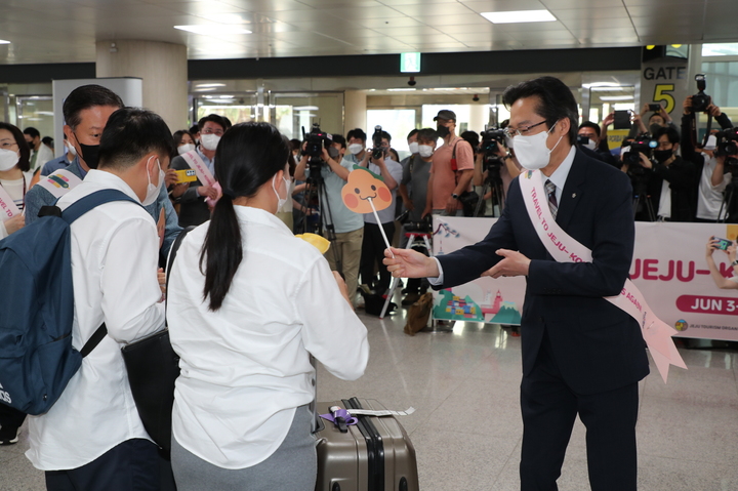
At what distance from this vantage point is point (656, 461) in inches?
132

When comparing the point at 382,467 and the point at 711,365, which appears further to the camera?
the point at 711,365

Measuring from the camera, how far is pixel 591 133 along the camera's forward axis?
7.02m

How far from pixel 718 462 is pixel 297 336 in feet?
8.98

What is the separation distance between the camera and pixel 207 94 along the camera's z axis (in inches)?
557

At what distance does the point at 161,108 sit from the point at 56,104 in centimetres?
244

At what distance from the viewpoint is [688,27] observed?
8.85 meters

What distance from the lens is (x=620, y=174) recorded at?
208 cm

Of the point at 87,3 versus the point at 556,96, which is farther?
the point at 87,3

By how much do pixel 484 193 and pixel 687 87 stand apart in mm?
6217

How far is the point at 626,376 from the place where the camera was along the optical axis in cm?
201

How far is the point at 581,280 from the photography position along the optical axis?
195cm

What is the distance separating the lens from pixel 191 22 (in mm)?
8695

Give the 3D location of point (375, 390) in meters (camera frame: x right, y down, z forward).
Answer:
(0.04, 0.93, 4.42)

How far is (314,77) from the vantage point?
13461 millimetres

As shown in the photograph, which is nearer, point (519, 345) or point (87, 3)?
point (519, 345)

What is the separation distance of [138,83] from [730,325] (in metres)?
6.48

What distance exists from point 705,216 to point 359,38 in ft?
18.6

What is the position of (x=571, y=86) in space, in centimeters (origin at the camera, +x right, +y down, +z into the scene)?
(354, -278, 1207)

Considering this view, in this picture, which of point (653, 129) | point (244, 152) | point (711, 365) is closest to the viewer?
point (244, 152)

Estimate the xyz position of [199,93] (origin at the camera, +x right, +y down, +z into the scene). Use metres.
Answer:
(-3.49, -3.12, 14.19)

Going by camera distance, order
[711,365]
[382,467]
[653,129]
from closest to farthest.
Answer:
[382,467] < [711,365] < [653,129]

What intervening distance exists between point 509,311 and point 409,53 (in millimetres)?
7753
